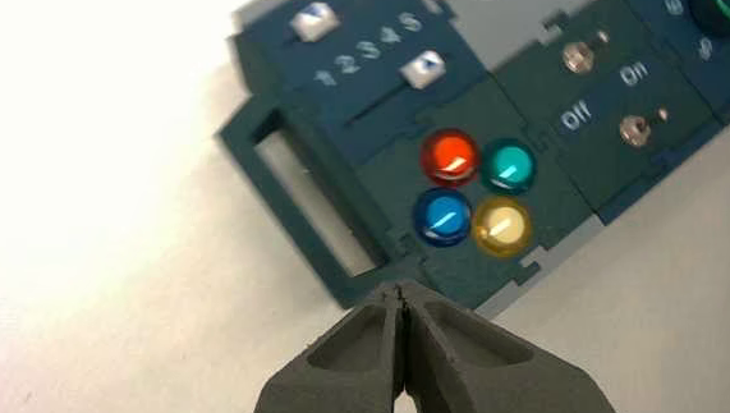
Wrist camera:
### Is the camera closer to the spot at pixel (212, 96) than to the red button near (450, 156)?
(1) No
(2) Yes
(1)

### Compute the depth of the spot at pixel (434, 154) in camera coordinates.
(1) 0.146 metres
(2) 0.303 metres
(2)

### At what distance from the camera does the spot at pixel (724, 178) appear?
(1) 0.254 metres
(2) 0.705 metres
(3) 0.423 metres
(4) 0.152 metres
(3)

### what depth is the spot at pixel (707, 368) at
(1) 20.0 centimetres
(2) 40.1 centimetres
(2)

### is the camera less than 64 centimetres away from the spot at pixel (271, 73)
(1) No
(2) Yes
(2)

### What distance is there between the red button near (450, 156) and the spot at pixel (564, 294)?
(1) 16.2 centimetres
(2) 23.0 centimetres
(1)

